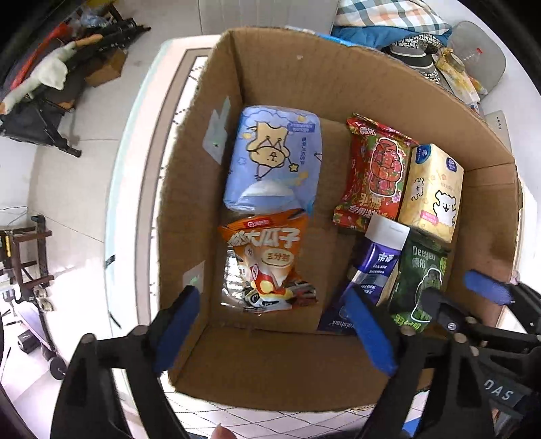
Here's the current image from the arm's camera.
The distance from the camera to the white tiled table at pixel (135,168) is 19.5 cm.
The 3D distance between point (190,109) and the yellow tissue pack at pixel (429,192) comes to 20.9 cm.
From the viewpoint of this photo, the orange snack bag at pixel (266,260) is 14.9 cm away.
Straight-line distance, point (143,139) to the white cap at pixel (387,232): 27.9 cm.
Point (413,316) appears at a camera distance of 16.0 cm.
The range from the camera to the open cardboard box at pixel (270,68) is 12.5 cm.
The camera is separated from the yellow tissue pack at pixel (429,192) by 15.6 cm.
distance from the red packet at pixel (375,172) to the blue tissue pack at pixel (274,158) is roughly 9.5 cm
